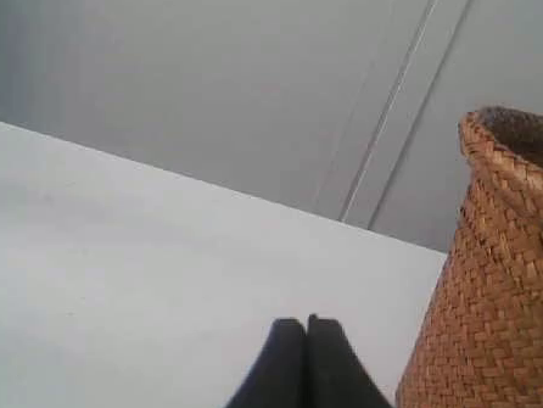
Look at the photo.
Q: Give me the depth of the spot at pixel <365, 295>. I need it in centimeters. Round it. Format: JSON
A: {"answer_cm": 64}
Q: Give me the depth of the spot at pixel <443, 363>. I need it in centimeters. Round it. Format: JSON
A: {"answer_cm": 36}
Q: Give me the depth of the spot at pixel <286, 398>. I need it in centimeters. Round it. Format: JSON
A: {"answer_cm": 9}
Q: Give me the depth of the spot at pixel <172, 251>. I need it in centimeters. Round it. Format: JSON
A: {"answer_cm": 59}
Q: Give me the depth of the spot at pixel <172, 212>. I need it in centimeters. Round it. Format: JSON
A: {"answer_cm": 67}
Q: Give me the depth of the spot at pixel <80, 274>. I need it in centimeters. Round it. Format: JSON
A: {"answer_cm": 50}
